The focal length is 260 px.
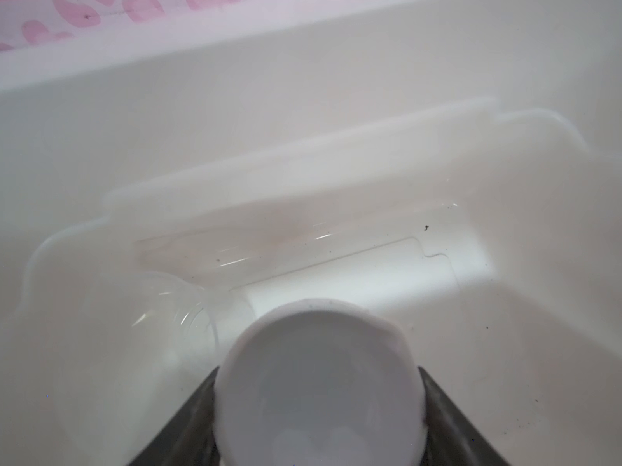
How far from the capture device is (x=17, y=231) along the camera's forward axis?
0.374ft

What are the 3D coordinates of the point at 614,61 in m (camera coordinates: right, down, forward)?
(0.135, -0.072, 0.113)

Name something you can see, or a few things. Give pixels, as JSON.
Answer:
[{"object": "clear glass vessel", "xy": [171, 306]}, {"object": "small white round dish", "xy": [318, 382]}]

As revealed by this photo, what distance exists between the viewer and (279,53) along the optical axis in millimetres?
79

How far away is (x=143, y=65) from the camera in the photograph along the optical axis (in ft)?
0.240

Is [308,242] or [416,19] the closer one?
[416,19]

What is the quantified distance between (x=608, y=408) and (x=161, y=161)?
0.277 m

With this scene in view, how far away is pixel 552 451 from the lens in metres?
0.193

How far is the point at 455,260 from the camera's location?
22.6cm

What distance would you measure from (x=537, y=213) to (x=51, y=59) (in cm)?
24.5

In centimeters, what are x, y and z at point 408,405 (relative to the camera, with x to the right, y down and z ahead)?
(3.0, 4.9, 7.9)

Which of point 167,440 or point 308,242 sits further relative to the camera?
point 308,242

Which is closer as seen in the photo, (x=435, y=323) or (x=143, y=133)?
(x=143, y=133)

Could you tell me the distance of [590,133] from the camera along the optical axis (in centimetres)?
13.4

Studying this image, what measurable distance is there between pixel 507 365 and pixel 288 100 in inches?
9.74

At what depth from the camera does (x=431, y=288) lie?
22.0 centimetres

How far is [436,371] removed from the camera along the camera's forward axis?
0.204 meters

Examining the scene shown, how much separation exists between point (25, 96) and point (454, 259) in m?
0.260
